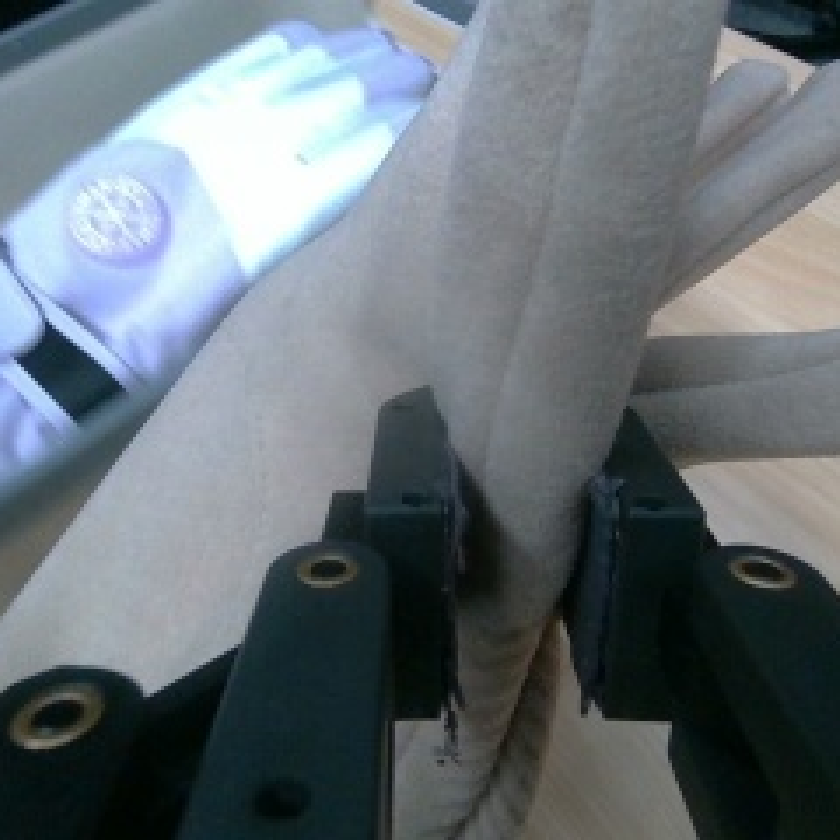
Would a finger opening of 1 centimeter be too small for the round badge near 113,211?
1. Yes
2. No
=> 1. Yes
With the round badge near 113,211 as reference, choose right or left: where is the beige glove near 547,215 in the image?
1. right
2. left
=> 1. right
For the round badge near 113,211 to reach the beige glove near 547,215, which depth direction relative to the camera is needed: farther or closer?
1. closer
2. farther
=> 1. closer
